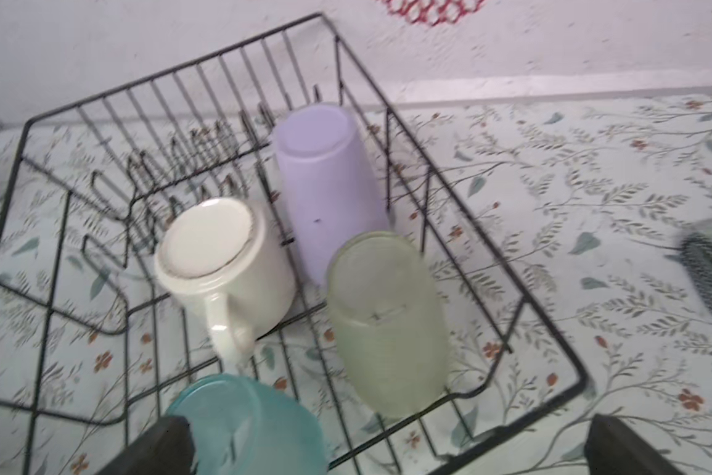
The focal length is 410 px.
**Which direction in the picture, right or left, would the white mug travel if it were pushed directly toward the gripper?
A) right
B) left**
A) right

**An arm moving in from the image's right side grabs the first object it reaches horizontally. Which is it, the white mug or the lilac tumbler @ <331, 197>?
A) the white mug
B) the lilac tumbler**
B) the lilac tumbler

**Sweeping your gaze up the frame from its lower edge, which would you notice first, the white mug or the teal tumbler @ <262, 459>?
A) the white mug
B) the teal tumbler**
B) the teal tumbler

